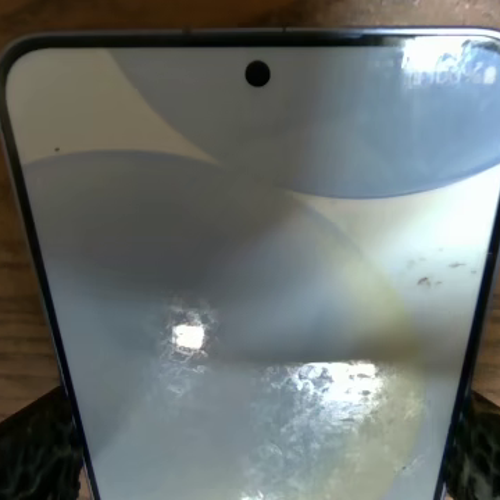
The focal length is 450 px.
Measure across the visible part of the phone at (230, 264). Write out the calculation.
Physical size ≈ 7.4 cm
Edge pixels: (35, 264), (496, 264)
Size in pixels = 496 - 35 = 461 px
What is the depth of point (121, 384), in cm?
8.4
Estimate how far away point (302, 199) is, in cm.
6.6
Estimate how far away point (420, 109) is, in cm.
6.0
